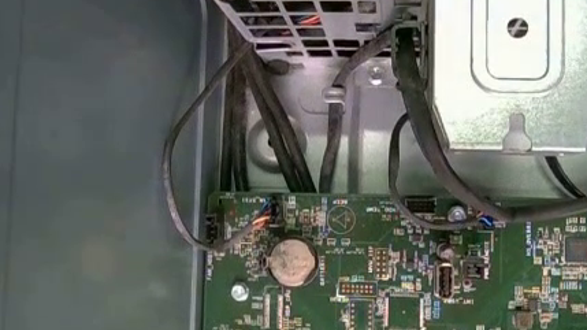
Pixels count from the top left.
Operator: I'm about to grab the round coin battery at pixel x=290, y=259. How wide is it?
Robot: 0.9 inches
Operator: What's the camera depth reading for the green board at pixel x=381, y=267?
[A] 9.3 inches [B] 14.9 inches [C] 5.8 inches [D] 3.6 inches
Robot: A
Operator: whats closer to the camera the round coin battery at pixel x=290, y=259 or the grey metal drive cage at pixel x=517, y=8
[A] the grey metal drive cage [B] the round coin battery
Robot: A
